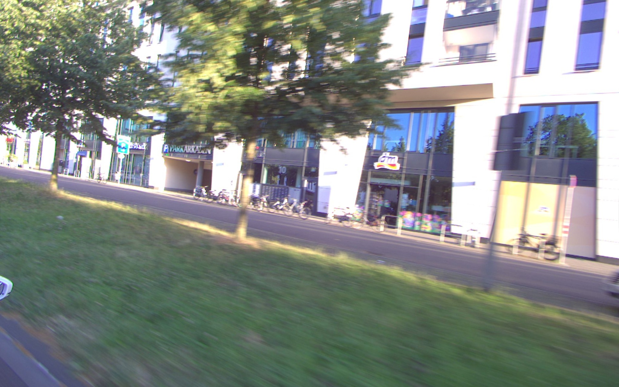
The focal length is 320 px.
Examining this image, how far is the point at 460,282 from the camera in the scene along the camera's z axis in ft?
22.4

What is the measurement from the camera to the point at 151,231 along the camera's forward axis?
7.87 meters

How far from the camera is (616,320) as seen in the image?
4765mm

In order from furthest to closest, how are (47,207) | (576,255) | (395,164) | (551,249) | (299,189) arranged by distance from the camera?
1. (299,189)
2. (395,164)
3. (576,255)
4. (551,249)
5. (47,207)

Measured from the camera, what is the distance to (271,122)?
7376mm

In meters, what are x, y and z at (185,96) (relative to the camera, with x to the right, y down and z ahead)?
(-2.11, -1.70, 5.33)

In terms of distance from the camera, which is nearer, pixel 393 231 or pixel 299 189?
pixel 393 231

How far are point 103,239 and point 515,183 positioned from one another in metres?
17.3

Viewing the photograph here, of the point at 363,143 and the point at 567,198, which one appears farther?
the point at 363,143

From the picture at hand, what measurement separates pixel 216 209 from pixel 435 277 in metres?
13.5

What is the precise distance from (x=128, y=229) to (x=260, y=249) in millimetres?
3337

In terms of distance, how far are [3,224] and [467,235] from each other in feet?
58.3

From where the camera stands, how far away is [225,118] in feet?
20.5

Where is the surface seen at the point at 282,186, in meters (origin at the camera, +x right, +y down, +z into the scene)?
(-2.07, -1.07, 23.16)

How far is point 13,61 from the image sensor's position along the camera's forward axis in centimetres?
1016

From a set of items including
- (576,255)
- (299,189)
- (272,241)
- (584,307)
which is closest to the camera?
(584,307)

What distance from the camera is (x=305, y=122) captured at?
6.62 m

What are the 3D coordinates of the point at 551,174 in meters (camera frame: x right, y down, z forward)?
(11.43, -1.28, 15.13)

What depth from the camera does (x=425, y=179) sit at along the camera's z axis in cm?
1802

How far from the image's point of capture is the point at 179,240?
279 inches

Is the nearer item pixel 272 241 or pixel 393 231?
pixel 272 241

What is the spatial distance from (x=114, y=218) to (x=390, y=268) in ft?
24.6

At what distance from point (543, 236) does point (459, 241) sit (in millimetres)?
3769
